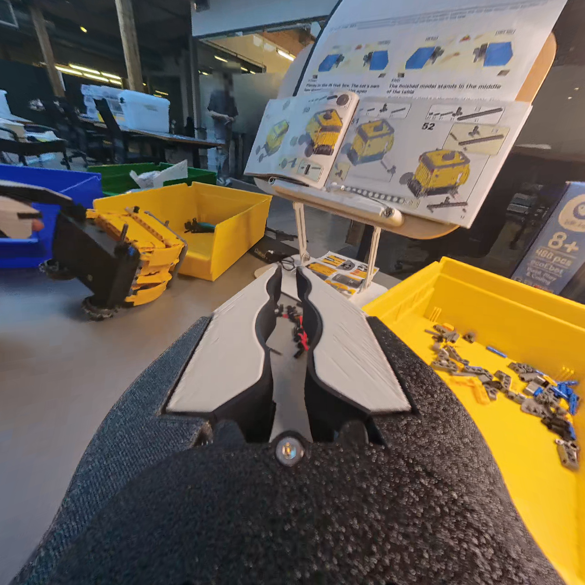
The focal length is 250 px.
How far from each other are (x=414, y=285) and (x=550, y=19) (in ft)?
0.929

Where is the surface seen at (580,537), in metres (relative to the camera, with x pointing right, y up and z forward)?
(0.207, -0.176, 0.177)

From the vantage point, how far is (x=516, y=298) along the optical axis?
321 millimetres

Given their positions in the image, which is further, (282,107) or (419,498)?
(282,107)

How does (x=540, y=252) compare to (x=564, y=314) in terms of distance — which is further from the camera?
(x=540, y=252)

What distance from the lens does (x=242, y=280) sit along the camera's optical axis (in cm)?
43.8

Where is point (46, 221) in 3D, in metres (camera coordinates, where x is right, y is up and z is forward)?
(-0.368, 0.106, 0.366)

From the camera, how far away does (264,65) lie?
4733 millimetres

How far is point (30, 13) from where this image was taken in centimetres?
451.4

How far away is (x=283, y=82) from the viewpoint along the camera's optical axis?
0.407 meters

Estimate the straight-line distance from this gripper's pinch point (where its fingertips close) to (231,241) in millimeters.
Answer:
310

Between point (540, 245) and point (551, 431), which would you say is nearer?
point (551, 431)

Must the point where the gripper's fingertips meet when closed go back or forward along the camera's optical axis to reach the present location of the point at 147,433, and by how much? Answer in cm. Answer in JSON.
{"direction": "back", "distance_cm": 9.4}

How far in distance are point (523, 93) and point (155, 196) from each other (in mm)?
573

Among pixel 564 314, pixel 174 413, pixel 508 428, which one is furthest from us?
pixel 564 314

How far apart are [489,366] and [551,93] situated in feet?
12.189

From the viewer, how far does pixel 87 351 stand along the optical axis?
0.872 ft

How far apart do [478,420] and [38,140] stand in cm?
258.6

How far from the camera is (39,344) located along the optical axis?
264mm

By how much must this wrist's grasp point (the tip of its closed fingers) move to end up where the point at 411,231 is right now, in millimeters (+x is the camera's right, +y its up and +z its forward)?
(143, 59, 144)

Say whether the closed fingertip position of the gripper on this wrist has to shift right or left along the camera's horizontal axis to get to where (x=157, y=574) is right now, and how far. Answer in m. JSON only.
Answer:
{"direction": "left", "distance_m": 0.020}

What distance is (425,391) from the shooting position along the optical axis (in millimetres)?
68

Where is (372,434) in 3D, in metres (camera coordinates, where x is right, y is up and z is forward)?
(0.020, -0.035, 0.061)

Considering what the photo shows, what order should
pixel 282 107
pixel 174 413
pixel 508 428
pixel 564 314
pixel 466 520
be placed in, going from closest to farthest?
pixel 466 520 → pixel 174 413 → pixel 508 428 → pixel 564 314 → pixel 282 107

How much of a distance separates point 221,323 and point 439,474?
75mm

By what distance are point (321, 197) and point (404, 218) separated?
0.110 metres

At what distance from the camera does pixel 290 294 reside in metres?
0.409
